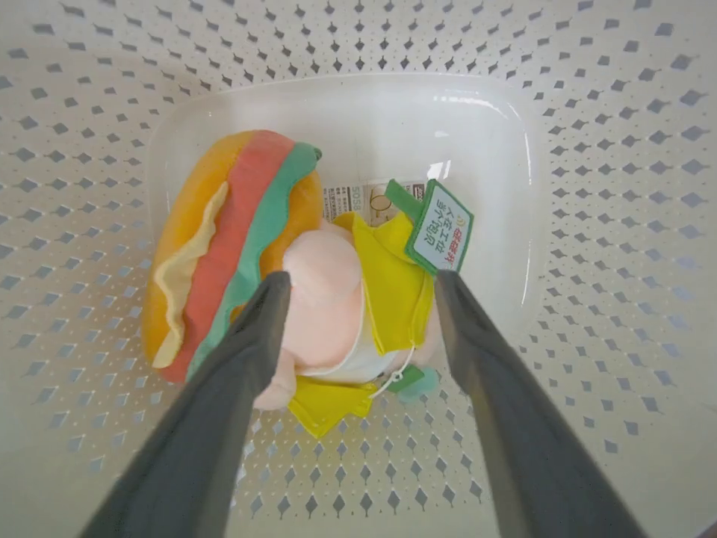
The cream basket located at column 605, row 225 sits 7.7in from the camera.
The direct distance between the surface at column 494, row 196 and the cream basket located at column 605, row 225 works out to 2.8in.
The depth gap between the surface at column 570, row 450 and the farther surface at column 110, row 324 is 5.5in.
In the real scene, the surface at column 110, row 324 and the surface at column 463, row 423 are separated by 8.0in, point to point.
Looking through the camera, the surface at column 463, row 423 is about 8.6in away.
